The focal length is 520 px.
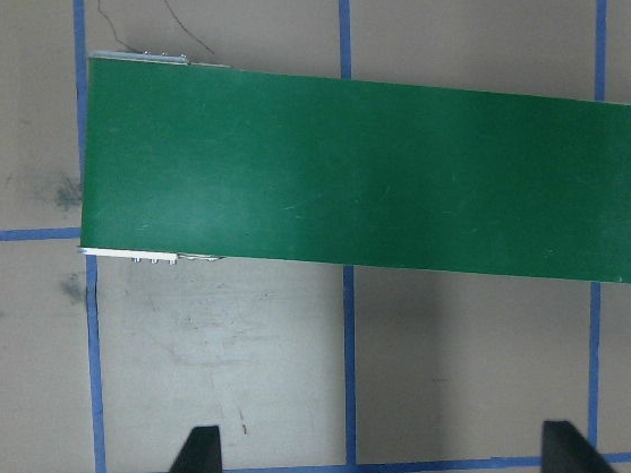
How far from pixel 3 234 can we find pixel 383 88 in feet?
1.219

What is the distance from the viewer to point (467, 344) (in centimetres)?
50.2

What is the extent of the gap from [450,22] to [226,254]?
0.299m

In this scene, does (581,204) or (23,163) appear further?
(23,163)

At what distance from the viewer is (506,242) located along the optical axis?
0.427 metres

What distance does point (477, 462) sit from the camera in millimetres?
508

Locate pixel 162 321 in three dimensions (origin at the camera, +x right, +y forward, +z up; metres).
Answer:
(-0.145, 0.503, -0.081)

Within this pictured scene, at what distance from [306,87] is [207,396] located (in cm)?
30.2

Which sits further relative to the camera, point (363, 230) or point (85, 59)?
point (85, 59)

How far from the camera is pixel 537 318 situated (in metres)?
0.501

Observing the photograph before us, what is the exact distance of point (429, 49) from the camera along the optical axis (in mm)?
489

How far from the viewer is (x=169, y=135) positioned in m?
0.424

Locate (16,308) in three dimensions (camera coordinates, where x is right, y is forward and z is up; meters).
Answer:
(-0.280, 0.502, -0.068)

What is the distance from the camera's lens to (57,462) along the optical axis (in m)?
0.510

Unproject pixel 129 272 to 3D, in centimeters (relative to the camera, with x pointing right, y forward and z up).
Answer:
(-17.4, 50.0, -3.4)

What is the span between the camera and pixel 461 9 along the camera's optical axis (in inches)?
19.19

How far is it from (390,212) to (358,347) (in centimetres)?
15.0

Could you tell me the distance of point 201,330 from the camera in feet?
1.650

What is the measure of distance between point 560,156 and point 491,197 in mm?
67

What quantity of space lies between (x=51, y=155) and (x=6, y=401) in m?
0.237

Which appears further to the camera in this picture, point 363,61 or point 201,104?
point 363,61
